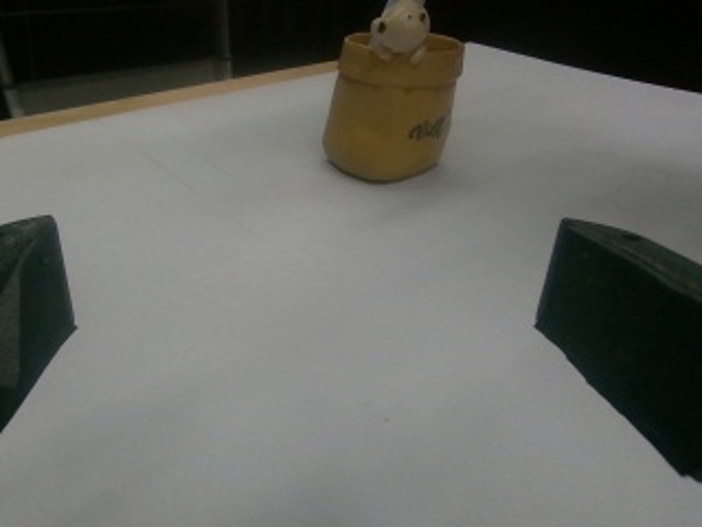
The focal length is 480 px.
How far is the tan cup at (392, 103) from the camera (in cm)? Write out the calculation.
Physical size ~ 7.3 cm
Endpoints: (377, 180), (402, 55)
Apparent size = sqrt((402 - 377)**2 + (180 - 55)**2) = 127 px
Distance from the camera = focal length * physical size / apparent size = 480 * 7.3 / 127 = 27.6 cm
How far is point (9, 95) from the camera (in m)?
1.42
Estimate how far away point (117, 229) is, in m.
0.25
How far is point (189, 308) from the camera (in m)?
0.20
